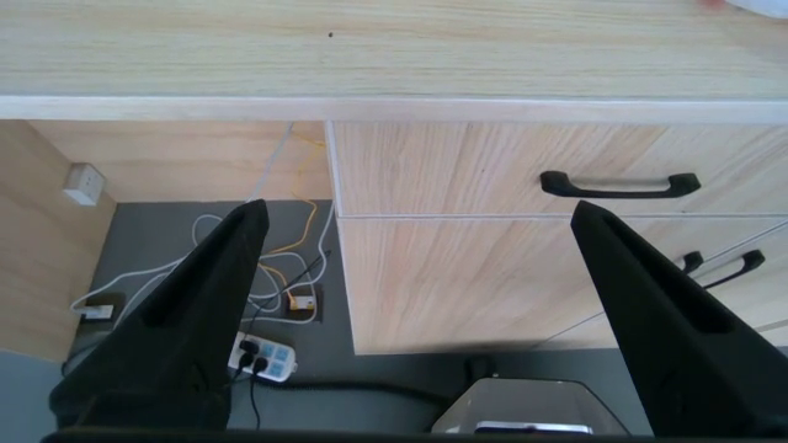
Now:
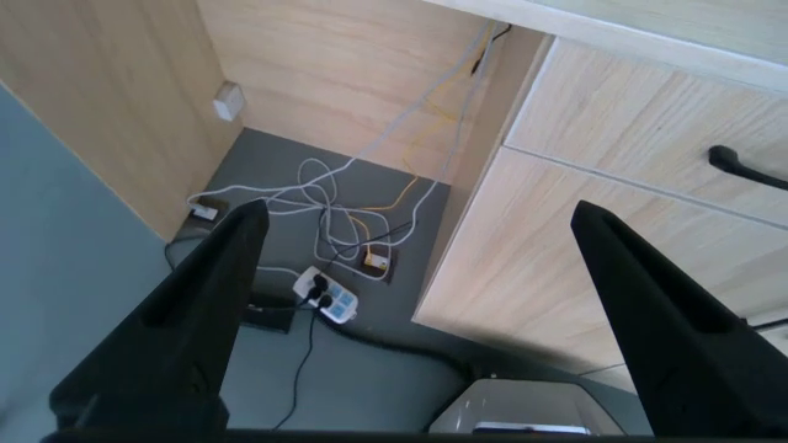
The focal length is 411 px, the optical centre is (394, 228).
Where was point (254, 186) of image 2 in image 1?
[145, 269]
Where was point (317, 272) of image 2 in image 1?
[242, 337]
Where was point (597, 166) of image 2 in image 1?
[443, 212]
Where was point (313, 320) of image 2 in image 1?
[252, 388]
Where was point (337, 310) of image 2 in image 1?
[276, 369]
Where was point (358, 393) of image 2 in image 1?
out of view
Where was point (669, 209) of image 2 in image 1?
[531, 226]
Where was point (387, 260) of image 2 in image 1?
[312, 298]
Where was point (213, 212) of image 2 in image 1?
[109, 308]
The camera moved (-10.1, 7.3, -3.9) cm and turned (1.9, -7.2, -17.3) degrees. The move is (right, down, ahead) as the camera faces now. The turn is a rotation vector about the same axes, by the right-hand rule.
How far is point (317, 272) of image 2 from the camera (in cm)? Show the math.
Same point in image 1: (242, 337)
Lens distortion: small
Corrected for the turn = (242, 337) rotated by (-1.9, 7.2, 17.3) degrees = (271, 306)
Parallax in x = 271 − 317 = -46 px
Pixels from centre = 271 − 394 = -123 px
Depth = (focal length × move right − pixels from centre × move ahead) / parallax = (411 × (-10.1) − (-123) × (-3.9)) / (-46) = (-4151.1 − 479.7) / (-46) = -4630.8 / (-46) = 100.7 cm
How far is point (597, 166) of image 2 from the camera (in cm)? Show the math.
Same point in image 1: (443, 212)
Lens distortion: small
Corrected for the turn = (443, 212) rotated by (-1.9, 7.2, 17.3) degrees = (496, 249)
Parallax in x = 496 − 597 = -101 px
Pixels from centre = 496 − 394 = 102 px
Depth = (focal length × move right − pixels from centre × move ahead) / parallax = (411 × (-10.1) − 102 × (-3.9)) / (-101) = (-4151.1 − (-397.8)) / (-101) = -3753.3 / (-101) = 37.2 cm
